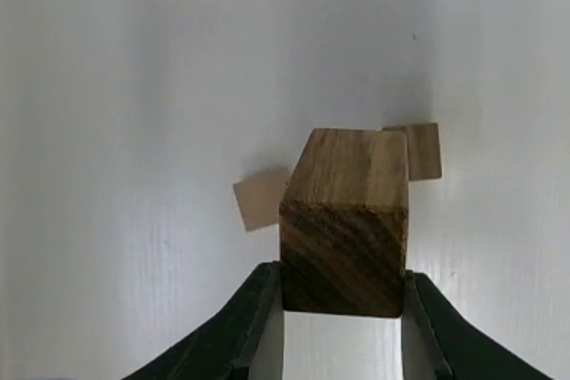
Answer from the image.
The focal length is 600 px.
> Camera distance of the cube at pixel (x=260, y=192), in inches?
approx. 14 in
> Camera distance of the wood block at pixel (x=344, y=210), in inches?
approx. 5 in
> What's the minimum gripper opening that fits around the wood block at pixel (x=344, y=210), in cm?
approx. 3 cm
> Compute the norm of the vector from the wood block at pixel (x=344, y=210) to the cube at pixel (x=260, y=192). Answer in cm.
approx. 22 cm
